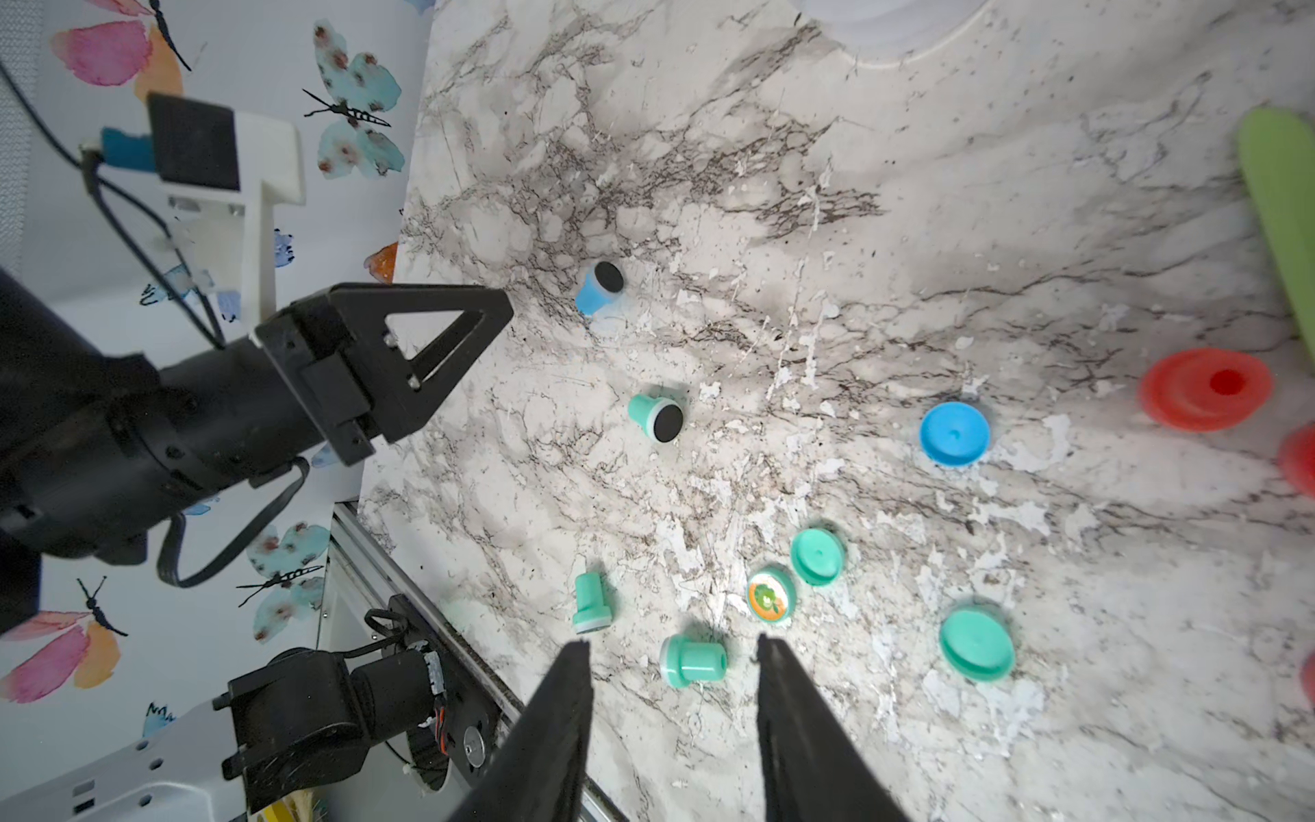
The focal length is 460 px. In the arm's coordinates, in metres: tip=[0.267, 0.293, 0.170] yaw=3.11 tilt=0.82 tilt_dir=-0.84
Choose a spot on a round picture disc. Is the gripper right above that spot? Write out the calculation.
Round picture disc: at (772, 597)
Going straight down, the gripper lands at: (861, 548)
Error right in the image ≈ -0.044 m
Error up in the image ≈ -0.028 m
Image right, in the arm's axes = (cos(yaw), sin(yaw)) = (cos(3.11), sin(3.11)) = (-1.000, 0.032)
Image up, in the arm's axes = (-sin(yaw), cos(yaw)) = (-0.032, -1.000)
Move = error right × image right + error up × image up = -0.044 × (-1.000, 0.032) + (-0.028) × (-0.032, -1.000) = (0.045, 0.027) m
New position = tip + move = (0.267, 0.293) + (0.045, 0.027) = (0.312, 0.320) m
Distance to move = √(0.045² + 0.027²) = 0.052 m
Lined up (within 0.02 m)? 0.052 ≥ 0.02, so no
